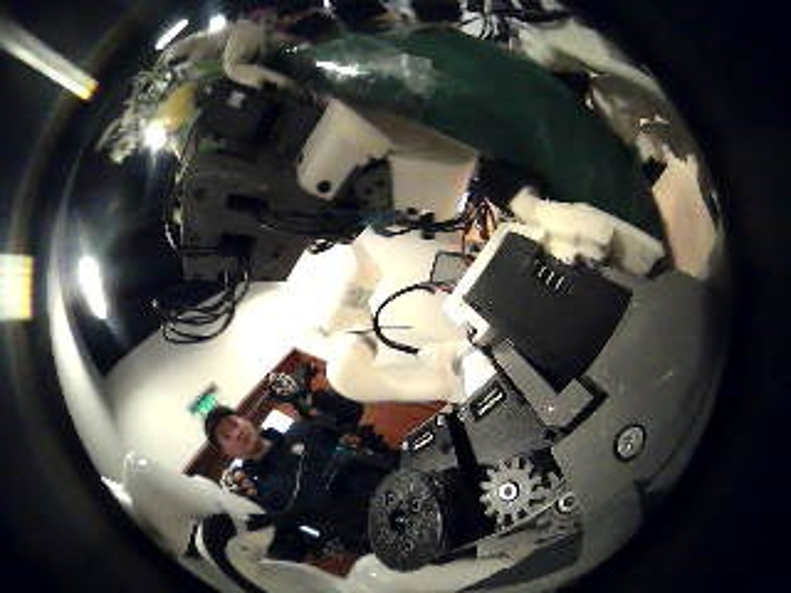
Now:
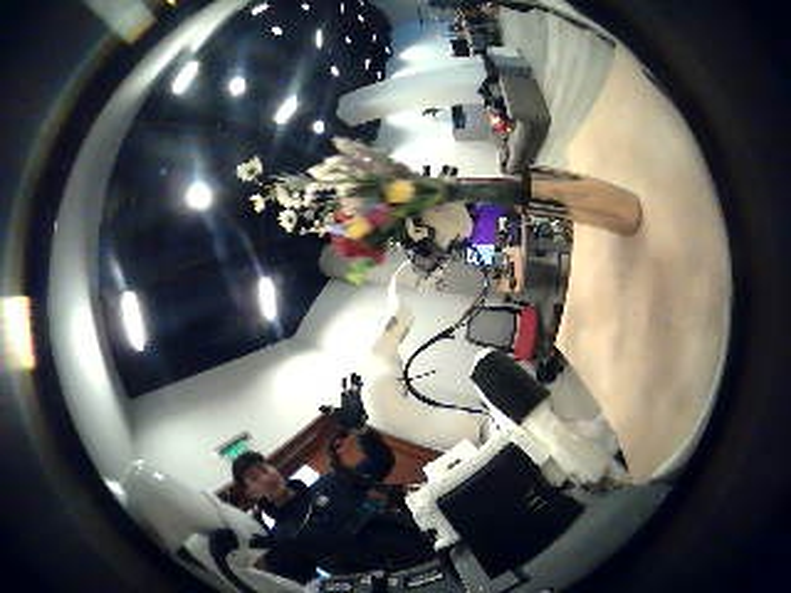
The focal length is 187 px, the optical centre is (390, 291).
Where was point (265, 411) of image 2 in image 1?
[230, 358]
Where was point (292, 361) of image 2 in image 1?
[254, 303]
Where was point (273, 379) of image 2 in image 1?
[235, 323]
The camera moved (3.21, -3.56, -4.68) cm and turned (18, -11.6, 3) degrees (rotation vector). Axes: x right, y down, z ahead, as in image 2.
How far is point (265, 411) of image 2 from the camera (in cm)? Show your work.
In image 1: (230, 358)
Lens distortion: too large to triangulate
Depth ≈ 151.3 cm
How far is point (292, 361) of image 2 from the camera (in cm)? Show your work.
In image 1: (254, 303)
Lens distortion: too large to triangulate
Depth ≈ 242.6 cm
